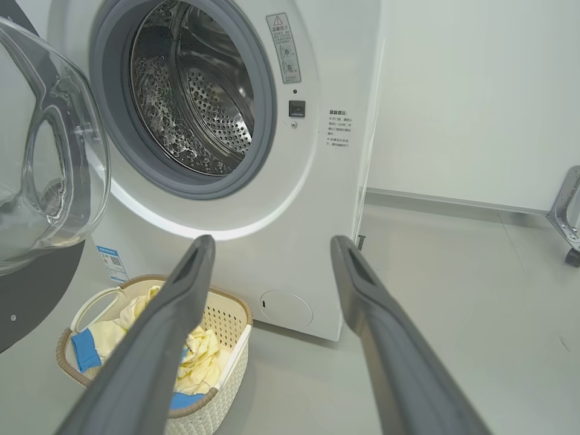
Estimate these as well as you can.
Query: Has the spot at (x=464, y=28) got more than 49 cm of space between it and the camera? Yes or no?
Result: yes
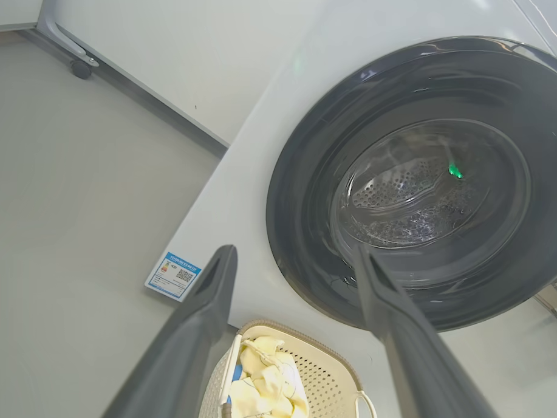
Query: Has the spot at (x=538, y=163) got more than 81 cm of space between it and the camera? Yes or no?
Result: no
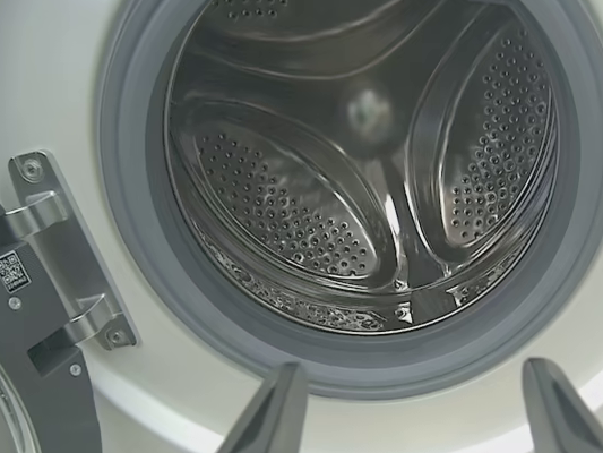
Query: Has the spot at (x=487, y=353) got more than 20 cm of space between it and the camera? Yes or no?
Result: yes
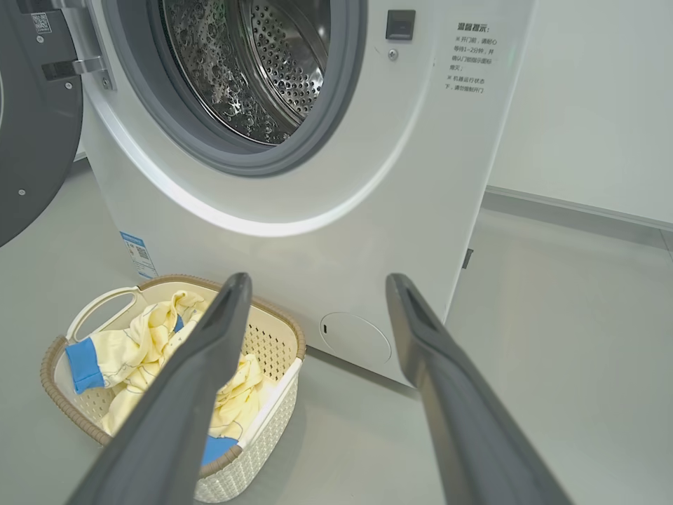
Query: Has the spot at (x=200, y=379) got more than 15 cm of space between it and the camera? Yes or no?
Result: no
